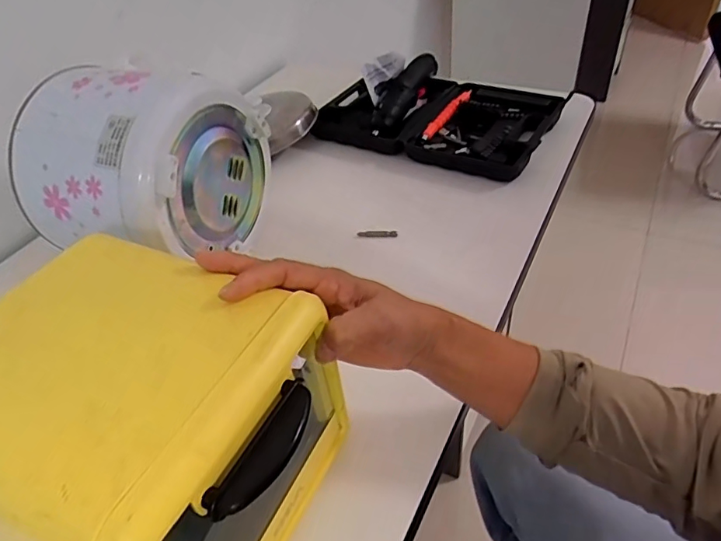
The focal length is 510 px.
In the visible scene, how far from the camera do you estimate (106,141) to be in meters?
0.448

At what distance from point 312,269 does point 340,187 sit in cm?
37.3

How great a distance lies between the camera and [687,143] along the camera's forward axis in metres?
2.407

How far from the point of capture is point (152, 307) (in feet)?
1.053

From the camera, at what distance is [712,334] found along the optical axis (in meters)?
1.897

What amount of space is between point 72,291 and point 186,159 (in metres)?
0.186

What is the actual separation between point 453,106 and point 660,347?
1.596 meters

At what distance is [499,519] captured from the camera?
27.93 inches

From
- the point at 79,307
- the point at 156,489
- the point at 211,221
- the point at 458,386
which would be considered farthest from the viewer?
the point at 211,221

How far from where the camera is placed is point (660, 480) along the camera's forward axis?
33.9cm

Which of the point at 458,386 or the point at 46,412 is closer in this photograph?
the point at 46,412

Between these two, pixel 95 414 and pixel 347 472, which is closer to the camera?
pixel 95 414

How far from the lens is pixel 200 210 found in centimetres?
51.0

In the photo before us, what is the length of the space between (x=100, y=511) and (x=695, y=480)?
1.154 ft

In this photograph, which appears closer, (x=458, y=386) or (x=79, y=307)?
(x=79, y=307)

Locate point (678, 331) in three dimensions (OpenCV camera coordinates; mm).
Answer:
(1196, 229, 1903)

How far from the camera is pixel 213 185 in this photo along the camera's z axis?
1.704 ft

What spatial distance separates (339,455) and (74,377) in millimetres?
203

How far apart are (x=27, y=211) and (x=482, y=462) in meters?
0.653

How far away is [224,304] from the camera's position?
12.31 inches

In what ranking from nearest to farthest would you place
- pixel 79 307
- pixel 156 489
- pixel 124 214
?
pixel 156 489 < pixel 79 307 < pixel 124 214

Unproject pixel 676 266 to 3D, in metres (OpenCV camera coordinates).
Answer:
(1.149, -0.016, 1.842)

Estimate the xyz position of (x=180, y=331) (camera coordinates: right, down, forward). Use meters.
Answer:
(-0.107, 0.036, 0.300)
